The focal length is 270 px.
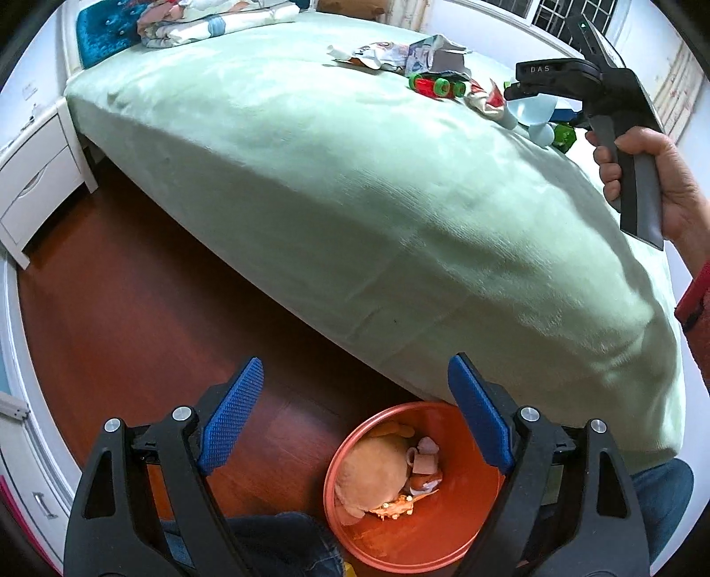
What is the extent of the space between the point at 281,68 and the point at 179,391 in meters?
0.588

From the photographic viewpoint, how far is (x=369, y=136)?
0.167m

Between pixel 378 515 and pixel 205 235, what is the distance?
1.738 feet

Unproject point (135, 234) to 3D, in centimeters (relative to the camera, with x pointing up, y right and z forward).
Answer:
(18.7, -68.4, 62.0)

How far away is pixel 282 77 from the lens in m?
0.206

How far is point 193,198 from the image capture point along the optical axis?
294 millimetres

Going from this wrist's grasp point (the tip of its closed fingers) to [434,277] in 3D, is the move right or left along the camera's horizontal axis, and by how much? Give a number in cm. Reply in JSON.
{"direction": "right", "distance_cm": 5.1}

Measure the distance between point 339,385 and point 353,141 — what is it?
0.458m

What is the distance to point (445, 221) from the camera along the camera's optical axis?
15.6cm

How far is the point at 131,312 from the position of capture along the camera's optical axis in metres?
0.516

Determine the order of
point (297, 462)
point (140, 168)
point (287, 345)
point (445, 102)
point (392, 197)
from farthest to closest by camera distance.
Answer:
point (287, 345)
point (297, 462)
point (140, 168)
point (445, 102)
point (392, 197)

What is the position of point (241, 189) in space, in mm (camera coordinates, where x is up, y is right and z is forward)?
(98, -108, 224)

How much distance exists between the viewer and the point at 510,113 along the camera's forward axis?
8.45 inches

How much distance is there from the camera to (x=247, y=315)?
56.0 cm

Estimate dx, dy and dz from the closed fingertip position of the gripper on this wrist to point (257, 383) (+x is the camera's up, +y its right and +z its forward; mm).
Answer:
(-1, -41, -28)

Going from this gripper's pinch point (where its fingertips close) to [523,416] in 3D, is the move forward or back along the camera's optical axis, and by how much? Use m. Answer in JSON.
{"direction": "back", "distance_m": 0.063}

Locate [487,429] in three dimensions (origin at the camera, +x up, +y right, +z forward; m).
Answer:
(-0.043, 0.041, 0.073)

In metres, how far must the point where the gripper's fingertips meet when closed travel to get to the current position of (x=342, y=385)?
0.421

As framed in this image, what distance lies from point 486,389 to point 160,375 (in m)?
0.624

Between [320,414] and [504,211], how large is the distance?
1.553 ft

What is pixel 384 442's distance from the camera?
0.375m

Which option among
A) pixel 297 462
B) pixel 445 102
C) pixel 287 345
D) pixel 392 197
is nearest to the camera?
pixel 392 197

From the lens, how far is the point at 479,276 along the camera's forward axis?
162mm

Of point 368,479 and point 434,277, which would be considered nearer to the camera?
point 434,277

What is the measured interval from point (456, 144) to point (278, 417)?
0.512 metres

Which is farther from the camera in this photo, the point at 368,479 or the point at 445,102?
the point at 368,479

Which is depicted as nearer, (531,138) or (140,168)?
(531,138)
